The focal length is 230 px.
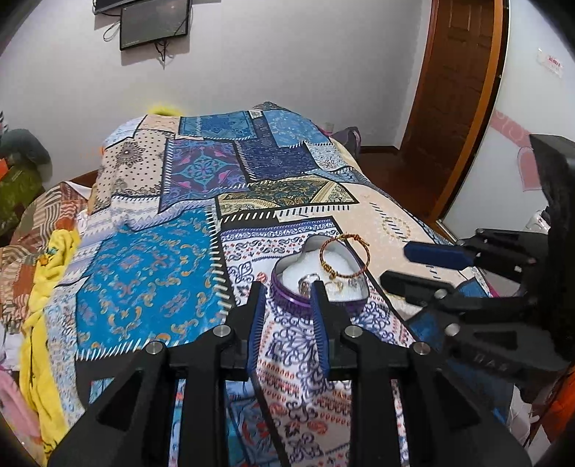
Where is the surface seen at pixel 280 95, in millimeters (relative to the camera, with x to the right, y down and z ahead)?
(-50, -919, 1305)

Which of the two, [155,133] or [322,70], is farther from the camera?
[322,70]

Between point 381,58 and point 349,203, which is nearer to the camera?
point 349,203

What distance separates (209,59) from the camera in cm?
96.0

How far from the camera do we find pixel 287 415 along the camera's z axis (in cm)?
14.7

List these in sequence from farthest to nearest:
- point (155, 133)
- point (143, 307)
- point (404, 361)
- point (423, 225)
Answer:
point (155, 133)
point (423, 225)
point (143, 307)
point (404, 361)

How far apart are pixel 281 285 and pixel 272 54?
4.741 ft

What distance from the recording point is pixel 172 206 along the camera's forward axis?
1.279 ft

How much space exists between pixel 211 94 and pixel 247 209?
1.21 m

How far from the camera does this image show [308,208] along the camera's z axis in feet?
1.15

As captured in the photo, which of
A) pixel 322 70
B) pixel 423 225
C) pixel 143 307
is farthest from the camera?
pixel 322 70

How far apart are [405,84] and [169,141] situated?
2034 millimetres

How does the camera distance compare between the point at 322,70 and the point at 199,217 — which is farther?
the point at 322,70

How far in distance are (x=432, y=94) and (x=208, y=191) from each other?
199.5 centimetres

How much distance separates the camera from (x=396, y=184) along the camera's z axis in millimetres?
1680

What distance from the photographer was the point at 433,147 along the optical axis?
5.044 feet

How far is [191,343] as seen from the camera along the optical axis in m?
0.07

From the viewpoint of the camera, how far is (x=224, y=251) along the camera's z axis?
0.27 meters

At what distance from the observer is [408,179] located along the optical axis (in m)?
1.77

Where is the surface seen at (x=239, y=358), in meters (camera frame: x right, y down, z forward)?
(-0.016, 0.043, 0.069)

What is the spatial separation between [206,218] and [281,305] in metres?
0.18

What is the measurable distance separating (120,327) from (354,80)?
1881 mm

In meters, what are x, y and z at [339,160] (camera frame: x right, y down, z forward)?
(0.158, -0.219, 0.647)
